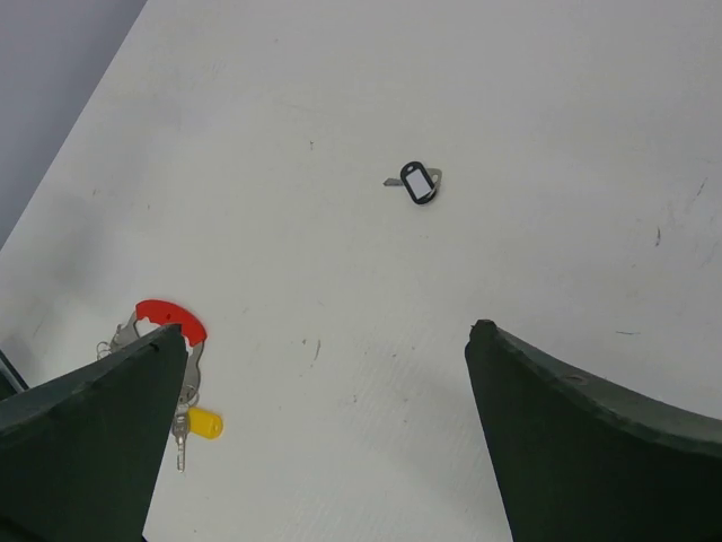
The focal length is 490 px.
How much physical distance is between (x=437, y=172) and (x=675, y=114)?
0.173 meters

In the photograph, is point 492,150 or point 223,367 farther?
point 223,367

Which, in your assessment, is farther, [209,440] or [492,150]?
[209,440]

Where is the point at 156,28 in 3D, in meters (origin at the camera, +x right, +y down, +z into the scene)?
(-0.319, -0.376, 0.737)

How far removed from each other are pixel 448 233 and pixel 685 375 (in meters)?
0.185

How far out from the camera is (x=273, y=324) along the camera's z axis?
1.476 ft

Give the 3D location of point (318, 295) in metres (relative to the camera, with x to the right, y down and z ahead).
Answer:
(-0.039, 0.022, 0.439)

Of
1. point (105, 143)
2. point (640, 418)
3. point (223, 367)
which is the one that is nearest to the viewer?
point (640, 418)

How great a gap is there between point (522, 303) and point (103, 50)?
0.764m

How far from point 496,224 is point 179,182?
1.275 ft

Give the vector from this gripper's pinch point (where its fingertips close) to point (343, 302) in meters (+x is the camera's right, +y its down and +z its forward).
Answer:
(-0.005, 0.008, 0.277)

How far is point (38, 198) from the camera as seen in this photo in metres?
0.731

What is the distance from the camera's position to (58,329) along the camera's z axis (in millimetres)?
600

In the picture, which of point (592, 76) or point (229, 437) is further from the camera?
point (229, 437)

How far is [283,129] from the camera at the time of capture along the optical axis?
0.532 metres

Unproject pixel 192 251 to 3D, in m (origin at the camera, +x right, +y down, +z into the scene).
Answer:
(-0.189, -0.022, 0.534)

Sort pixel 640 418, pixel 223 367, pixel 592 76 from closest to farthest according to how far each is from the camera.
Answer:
1. pixel 640 418
2. pixel 592 76
3. pixel 223 367

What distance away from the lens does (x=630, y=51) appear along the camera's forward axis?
1.274ft

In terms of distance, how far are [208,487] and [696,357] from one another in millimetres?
387

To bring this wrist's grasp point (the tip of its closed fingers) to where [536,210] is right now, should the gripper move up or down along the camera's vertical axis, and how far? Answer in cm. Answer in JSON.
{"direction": "up", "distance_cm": 6.5}

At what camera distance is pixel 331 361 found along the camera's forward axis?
1.349ft

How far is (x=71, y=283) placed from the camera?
2.020ft

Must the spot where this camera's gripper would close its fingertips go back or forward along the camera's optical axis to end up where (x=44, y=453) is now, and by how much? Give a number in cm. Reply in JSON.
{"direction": "back", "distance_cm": 7.6}

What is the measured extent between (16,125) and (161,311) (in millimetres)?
449

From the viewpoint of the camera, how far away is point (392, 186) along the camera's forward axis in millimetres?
443

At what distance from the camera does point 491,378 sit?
132mm

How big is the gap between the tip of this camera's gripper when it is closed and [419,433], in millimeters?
240
